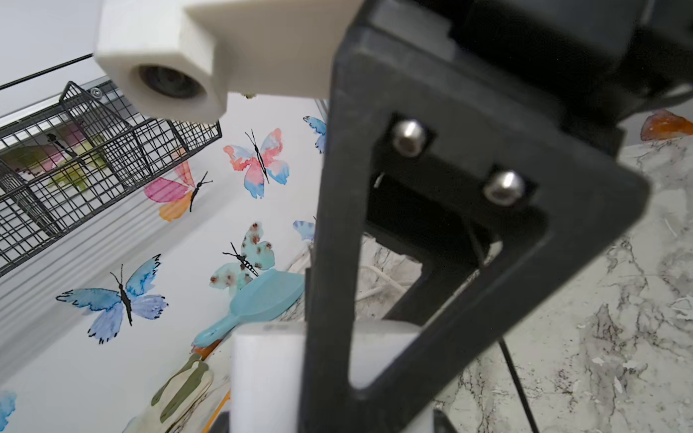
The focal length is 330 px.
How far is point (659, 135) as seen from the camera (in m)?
0.544

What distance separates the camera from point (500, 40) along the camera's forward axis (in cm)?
5.8

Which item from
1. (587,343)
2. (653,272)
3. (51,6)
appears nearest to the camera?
(587,343)

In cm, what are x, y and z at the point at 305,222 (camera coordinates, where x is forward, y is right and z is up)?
(74.4, -9.4, -1.5)

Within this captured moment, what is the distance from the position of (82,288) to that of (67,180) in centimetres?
14.3

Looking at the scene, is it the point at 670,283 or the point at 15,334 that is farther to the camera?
the point at 15,334

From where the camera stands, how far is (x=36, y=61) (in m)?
0.420

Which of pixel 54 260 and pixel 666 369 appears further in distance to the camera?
pixel 54 260

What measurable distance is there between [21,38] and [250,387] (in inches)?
22.85

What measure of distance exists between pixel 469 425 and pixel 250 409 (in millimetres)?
276

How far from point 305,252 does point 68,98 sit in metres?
0.448

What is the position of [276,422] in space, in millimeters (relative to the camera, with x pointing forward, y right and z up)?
(67, -15, -40)

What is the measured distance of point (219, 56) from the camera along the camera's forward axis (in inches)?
3.46

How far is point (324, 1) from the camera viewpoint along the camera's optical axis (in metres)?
0.076

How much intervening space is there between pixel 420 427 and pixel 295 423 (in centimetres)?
2.6

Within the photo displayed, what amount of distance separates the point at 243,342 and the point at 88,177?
50.3cm

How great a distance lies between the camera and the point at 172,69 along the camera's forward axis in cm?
8.0

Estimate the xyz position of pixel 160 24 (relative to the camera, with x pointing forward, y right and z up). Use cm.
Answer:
(7.5, -4.2, 4.1)

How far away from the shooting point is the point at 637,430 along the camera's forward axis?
23.7 cm

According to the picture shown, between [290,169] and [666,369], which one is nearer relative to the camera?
[666,369]

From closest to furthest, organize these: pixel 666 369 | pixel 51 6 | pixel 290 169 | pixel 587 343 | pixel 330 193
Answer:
pixel 330 193 < pixel 666 369 < pixel 587 343 < pixel 51 6 < pixel 290 169

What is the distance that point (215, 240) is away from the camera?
59.5cm

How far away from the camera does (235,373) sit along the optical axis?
0.222 feet
